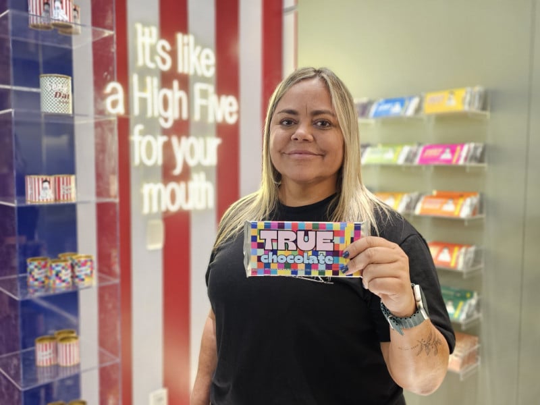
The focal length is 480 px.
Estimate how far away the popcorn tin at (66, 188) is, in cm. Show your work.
Edge pixels: (64, 174), (64, 202)
Real size ≈ 14.5 cm
Apparent size = 202 - 174 = 28 px
Depth = focal length × real size / apparent size = 480 × 14.5 / 28 = 248.6 cm
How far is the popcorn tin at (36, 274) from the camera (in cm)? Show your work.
Edge pixels: (37, 256), (37, 287)
Real size ≈ 15.7 cm
Apparent size = 287 - 256 = 31 px
Depth = focal length × real size / apparent size = 480 × 15.7 / 31 = 243.1 cm
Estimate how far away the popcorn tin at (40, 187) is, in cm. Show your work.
Edge pixels: (25, 189), (55, 189)
Real size ≈ 14.9 cm
Apparent size = 55 - 25 = 30 px
Depth = focal length × real size / apparent size = 480 × 14.9 / 30 = 238.4 cm
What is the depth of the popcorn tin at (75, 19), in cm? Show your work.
Edge pixels: (79, 6), (62, 34)
Real size ≈ 16.9 cm
Apparent size = √((79 - 62)² + (34 - 6)²) = 33 px
Depth = focal length × real size / apparent size = 480 × 16.9 / 33 = 245.8 cm
